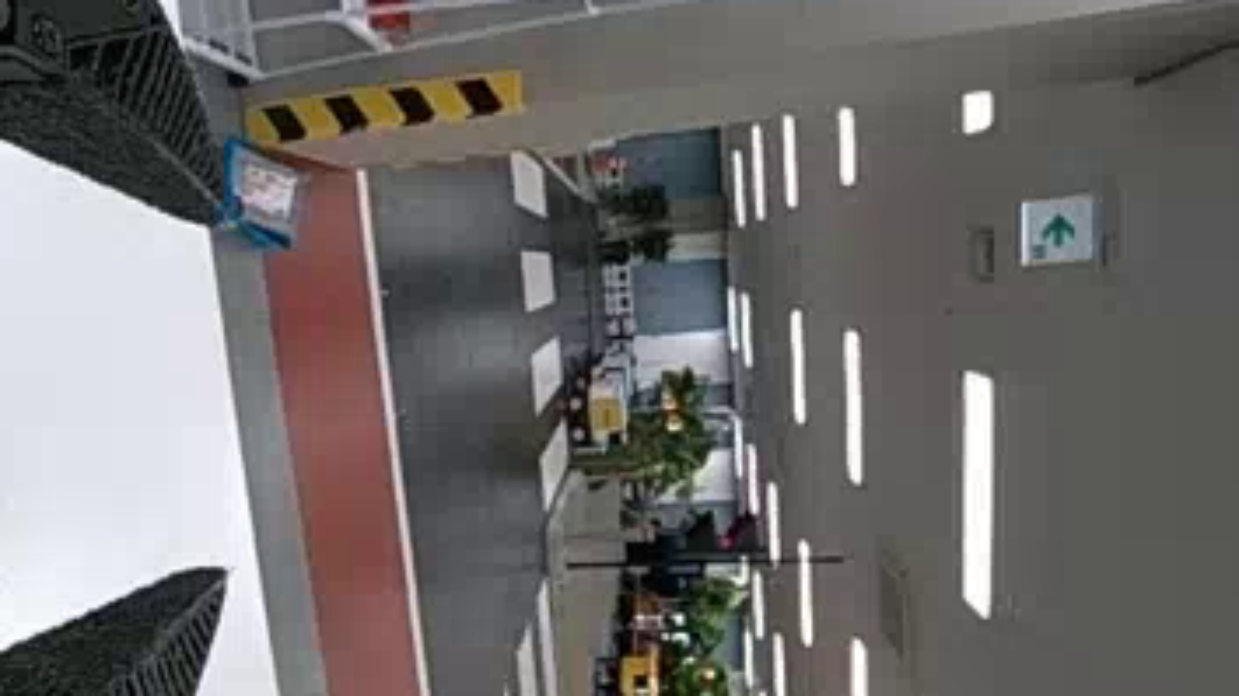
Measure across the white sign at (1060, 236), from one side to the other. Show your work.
Actual size ≈ 20.6 cm
Edge pixels: (1060, 201), (1060, 260)
Size in the image = 260 - 201 = 59 px
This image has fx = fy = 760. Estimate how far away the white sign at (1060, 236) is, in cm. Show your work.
Depth = focal length · actual size / size in the image = 760 · 20.6 / 59 = 265.4 cm
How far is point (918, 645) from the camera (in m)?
4.92
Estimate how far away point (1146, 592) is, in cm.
256.0
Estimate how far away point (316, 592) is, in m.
2.41
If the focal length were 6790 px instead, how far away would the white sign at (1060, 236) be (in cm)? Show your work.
Depth = focal length · actual size / size in the image = 6790 · 20.6 / 59 = 2370.7 cm
